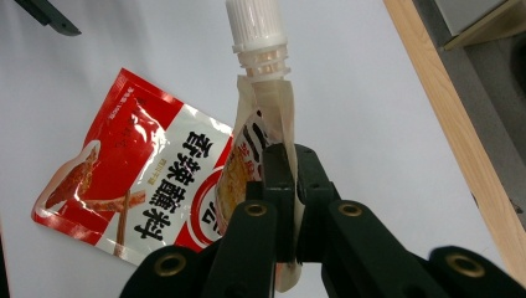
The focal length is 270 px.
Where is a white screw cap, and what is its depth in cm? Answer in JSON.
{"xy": [257, 25], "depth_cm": 9.3}
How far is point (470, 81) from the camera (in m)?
1.307
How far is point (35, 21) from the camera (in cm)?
26.9
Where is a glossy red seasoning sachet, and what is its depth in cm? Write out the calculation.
Location: (133, 186)
Endpoints: (109, 252), (189, 106)
Apparent size = sqrt((189 - 109)^2 + (252 - 106)^2) = 166 px
True size ≈ 15.2 cm
Depth = focal length * true size / apparent size = 270 * 15.2 / 166 = 24.7 cm
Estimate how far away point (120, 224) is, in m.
0.233
